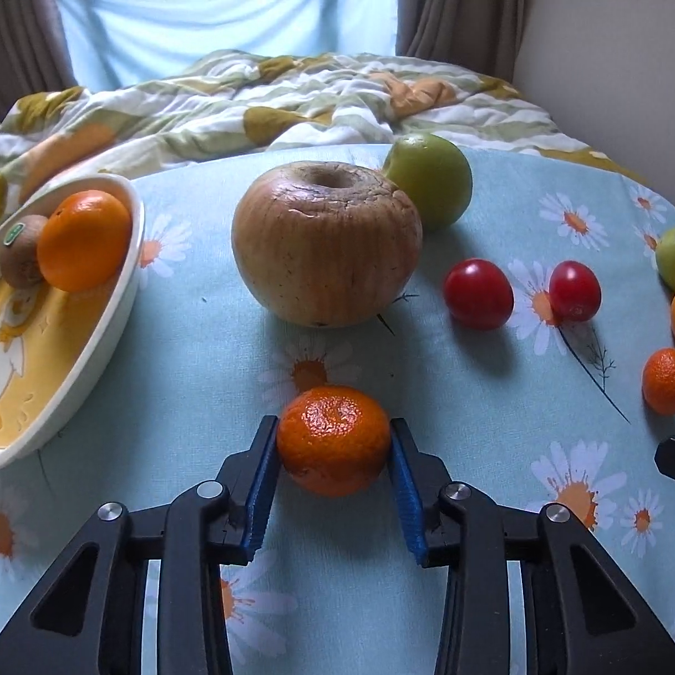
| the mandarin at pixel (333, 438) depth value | 9.7 cm |
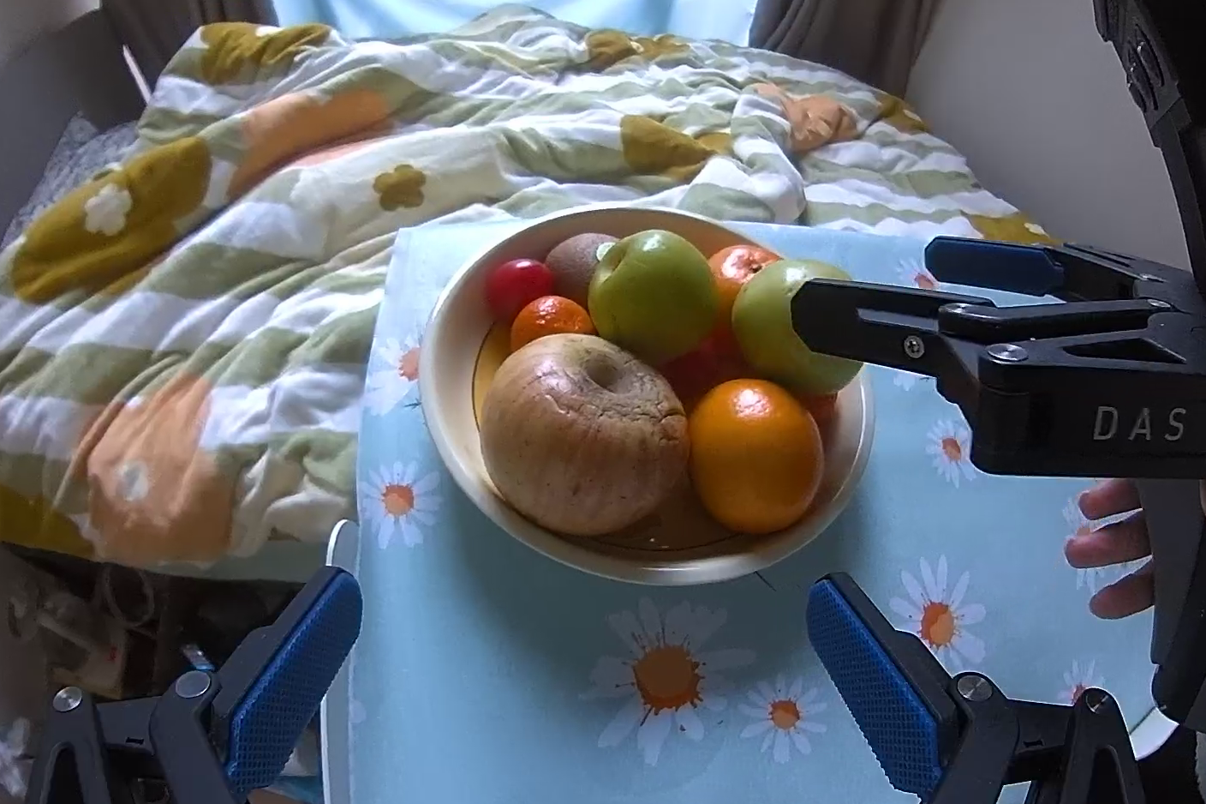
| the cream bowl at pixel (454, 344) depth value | 22.9 cm |
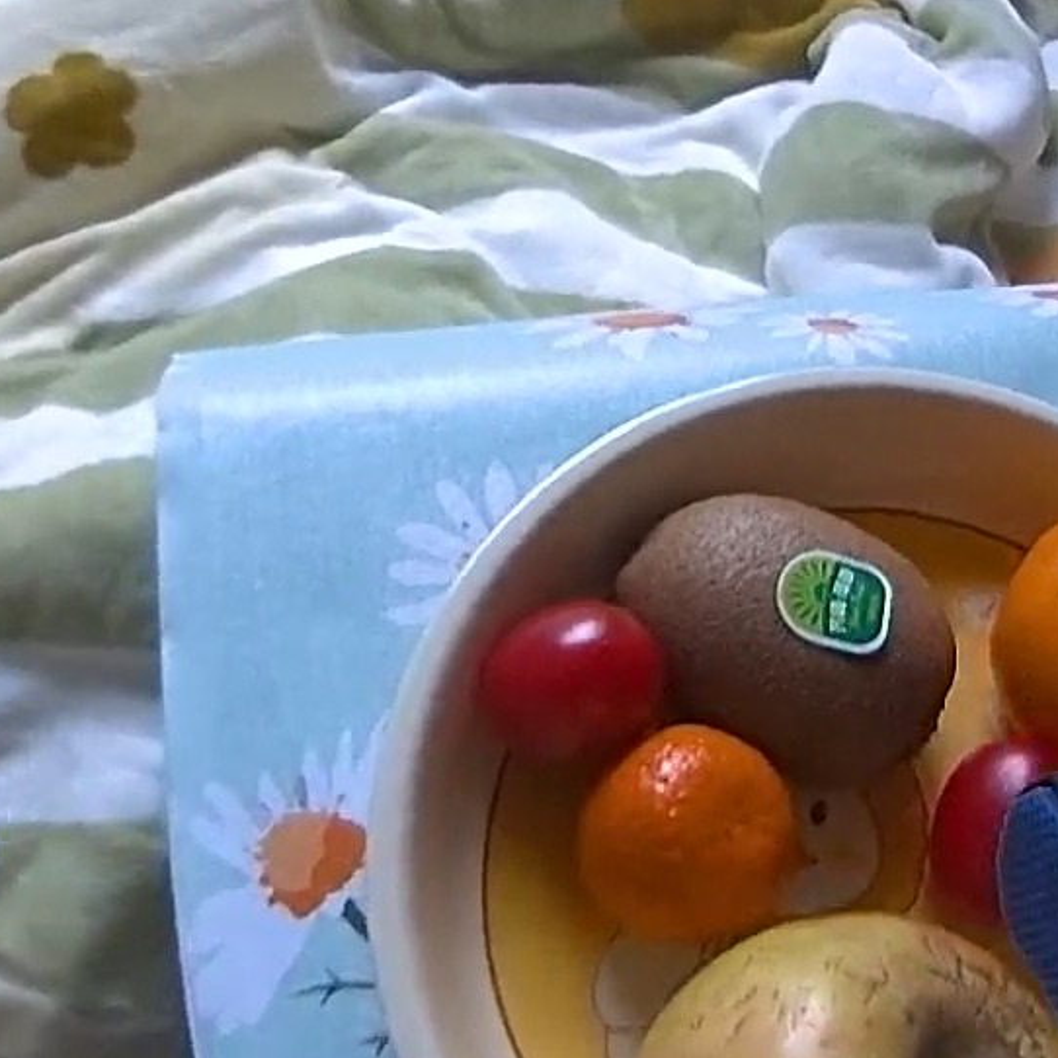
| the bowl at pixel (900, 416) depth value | 24.1 cm |
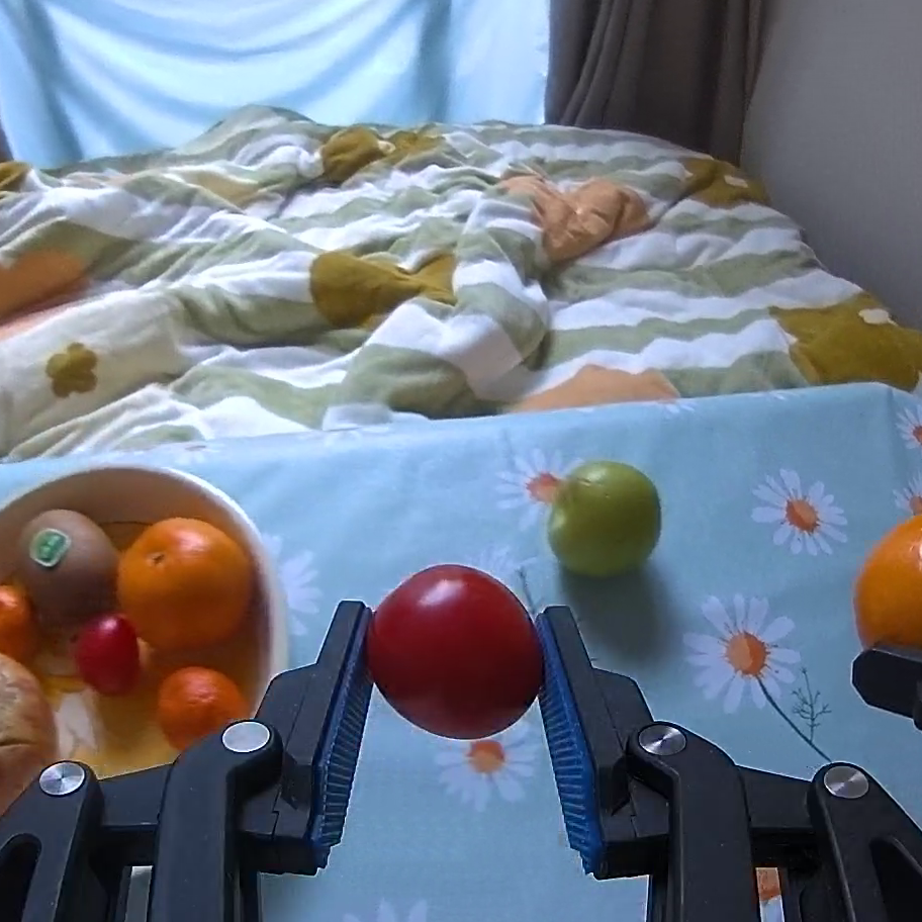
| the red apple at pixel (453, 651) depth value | 10.3 cm |
